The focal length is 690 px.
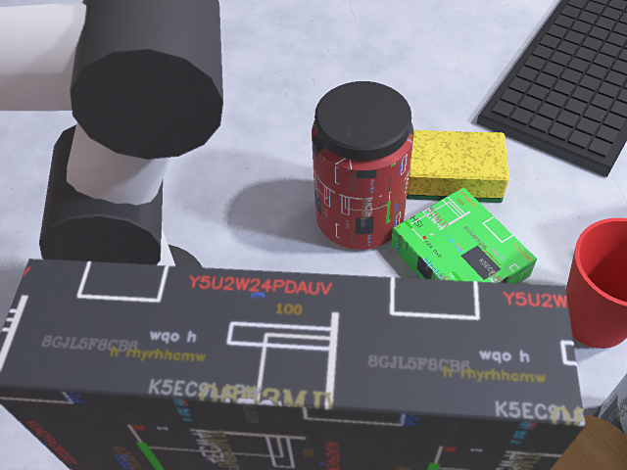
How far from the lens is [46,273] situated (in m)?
0.26

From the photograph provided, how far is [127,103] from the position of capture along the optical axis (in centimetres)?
33.1

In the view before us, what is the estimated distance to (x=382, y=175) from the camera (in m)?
0.52

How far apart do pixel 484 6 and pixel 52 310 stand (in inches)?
26.27

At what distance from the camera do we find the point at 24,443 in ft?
1.67

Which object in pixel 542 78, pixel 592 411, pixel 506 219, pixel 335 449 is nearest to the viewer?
pixel 335 449

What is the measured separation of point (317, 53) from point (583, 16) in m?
0.28

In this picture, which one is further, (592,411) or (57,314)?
(592,411)

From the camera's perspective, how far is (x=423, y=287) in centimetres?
25.2

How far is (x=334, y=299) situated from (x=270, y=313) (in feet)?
0.08

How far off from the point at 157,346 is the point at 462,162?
42.0 cm

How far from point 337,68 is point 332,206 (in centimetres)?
23.4

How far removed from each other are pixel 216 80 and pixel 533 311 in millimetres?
182

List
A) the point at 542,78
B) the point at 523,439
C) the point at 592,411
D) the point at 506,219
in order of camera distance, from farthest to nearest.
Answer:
the point at 542,78, the point at 506,219, the point at 592,411, the point at 523,439

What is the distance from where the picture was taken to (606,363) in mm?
529

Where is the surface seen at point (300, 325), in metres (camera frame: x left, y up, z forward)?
(0.005, -0.032, 0.244)

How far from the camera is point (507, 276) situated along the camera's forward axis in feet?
1.79

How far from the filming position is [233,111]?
70.0cm

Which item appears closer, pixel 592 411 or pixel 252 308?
pixel 252 308

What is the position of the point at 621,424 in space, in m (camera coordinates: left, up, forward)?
(-0.186, -0.114, 0.419)

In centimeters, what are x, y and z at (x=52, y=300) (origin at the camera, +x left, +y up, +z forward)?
(9.5, -2.4, 25.4)

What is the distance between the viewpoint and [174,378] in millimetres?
234
